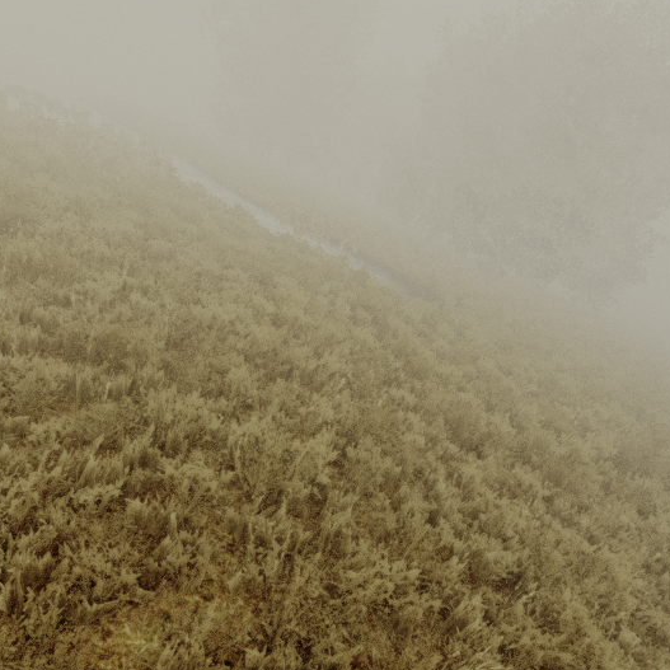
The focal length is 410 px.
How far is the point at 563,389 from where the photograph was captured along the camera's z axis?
1067 cm

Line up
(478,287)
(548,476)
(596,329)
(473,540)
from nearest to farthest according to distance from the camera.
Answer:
(473,540) → (548,476) → (478,287) → (596,329)

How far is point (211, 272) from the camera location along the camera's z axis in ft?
27.5

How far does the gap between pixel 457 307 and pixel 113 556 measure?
1515cm

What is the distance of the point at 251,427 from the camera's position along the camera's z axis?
14.3ft

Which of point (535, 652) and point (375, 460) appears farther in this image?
point (375, 460)

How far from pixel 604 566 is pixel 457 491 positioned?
5.62 ft

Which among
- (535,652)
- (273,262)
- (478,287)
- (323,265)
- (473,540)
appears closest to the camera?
(535,652)

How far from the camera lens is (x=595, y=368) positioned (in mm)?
15307

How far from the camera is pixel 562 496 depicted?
572 cm

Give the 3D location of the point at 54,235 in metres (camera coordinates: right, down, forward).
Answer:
(-4.64, -1.64, 6.77)

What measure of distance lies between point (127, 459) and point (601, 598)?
490 cm

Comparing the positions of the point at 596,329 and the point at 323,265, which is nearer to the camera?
the point at 323,265

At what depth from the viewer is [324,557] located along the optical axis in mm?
3878

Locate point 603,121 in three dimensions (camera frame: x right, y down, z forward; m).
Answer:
(14.64, -11.65, 21.81)

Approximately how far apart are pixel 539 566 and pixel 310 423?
10.2 feet

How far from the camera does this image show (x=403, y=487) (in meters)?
4.84

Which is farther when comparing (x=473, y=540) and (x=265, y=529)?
(x=473, y=540)

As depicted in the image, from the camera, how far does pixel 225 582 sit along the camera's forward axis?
332cm

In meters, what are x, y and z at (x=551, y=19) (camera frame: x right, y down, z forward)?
(12.90, -18.81, 23.81)

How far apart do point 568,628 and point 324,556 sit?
2.27 meters

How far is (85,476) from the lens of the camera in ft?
11.1

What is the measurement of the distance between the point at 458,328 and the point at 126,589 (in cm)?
1070
